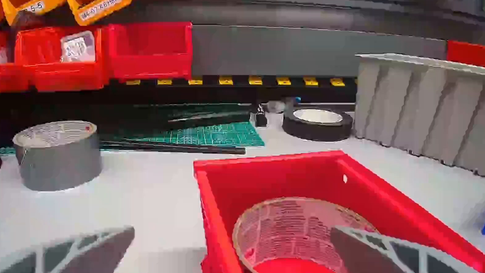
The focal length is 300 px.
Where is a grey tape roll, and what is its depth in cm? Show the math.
Pixel: (58, 154)
Endpoints: (18, 163), (99, 148)
Size in pixels = √((99 − 18)² + (163 − 148)²) = 82 px
Actual size ≈ 8.2 cm
Depth = focal length × actual size / size in pixels = 300 × 8.2 / 82 = 30.0 cm
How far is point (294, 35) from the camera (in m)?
0.507
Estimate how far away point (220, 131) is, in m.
0.468
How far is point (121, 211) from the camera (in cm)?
26.4
